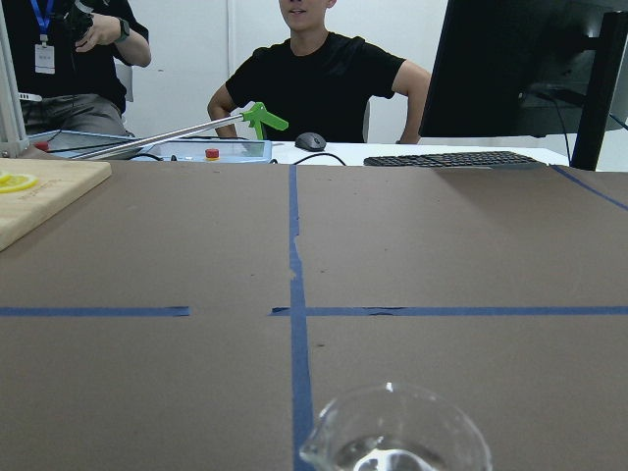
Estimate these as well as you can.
Pick the farther one: the spot at (184, 372) or the spot at (104, 435).
=> The spot at (184, 372).
From the camera, how far is the spot at (569, 62) in cm?
=> About 76.6 centimeters.
Is the spot at (483, 335) less than 66 centimeters from the camera?
=> Yes.
